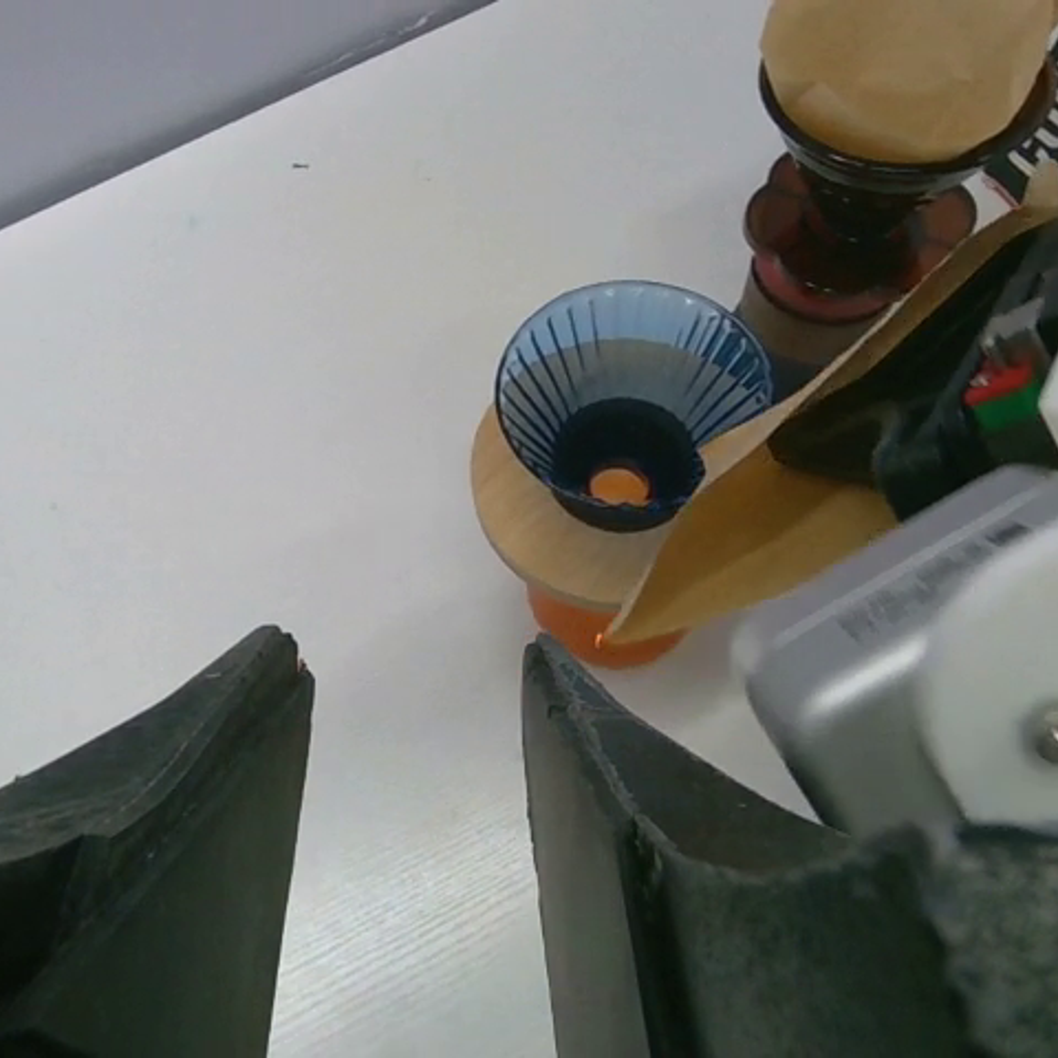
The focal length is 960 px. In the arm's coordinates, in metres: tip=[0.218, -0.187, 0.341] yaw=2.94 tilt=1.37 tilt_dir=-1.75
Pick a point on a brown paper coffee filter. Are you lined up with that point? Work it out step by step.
Brown paper coffee filter: at (904, 76)
Spot straight below the gripper: (511, 904)
Offset right in the picture ≈ 0.154 m
Offset up in the picture ≈ 0.245 m
Picture right, in the arm's axes = (cos(yaw), sin(yaw)) = (cos(2.94), sin(2.94)) = (-0.980, 0.200)
Picture up, in the arm's axes = (-sin(yaw), cos(yaw)) = (-0.200, -0.980)
Move = offset right * picture right + offset up * picture up = 0.154 * (-0.980, 0.200) + 0.245 * (-0.200, -0.980) = (-0.200, -0.209) m
Target = tip + move = (0.218, -0.187) + (-0.200, -0.209) = (0.018, -0.396) m
Length of the move = sqrt((-0.200)^2 + (-0.209)^2) = 0.289 m
Lined up (within 0.02 m)? 0.289 >= 0.02, so no
